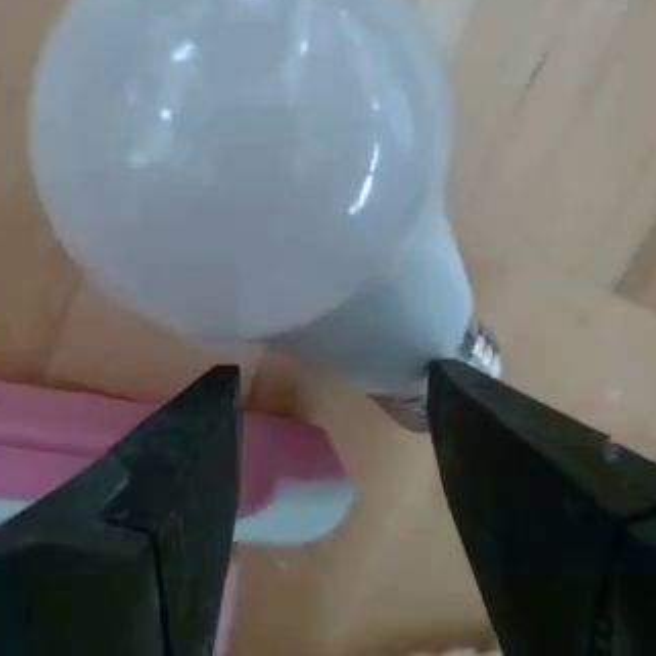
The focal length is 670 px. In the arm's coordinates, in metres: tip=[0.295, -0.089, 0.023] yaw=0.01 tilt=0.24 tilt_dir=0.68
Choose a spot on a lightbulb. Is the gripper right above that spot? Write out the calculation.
Lightbulb: at (242, 95)
Where the gripper would land: (284, 344)
Offset right in the picture ≈ -0.017 m
Offset up in the picture ≈ 0.047 m
Picture right, in the arm's axes = (cos(yaw), sin(yaw)) = (cos(0.01), sin(0.01)) = (1.000, 0.010)
Picture up, in the arm's axes = (-sin(yaw), cos(yaw)) = (-0.010, 1.000)
Move = offset right × picture right + offset up × picture up = -0.017 × (1.000, 0.010) + 0.047 × (-0.010, 1.000) = (-0.017, 0.047) m
Target = tip + move = (0.295, -0.089) + (-0.017, 0.047) = (0.278, -0.042) m
Distance to move = √((-0.017)² + 0.047²) = 0.050 m
Lined up (within 0.02 m)? 0.050 ≥ 0.02, so no
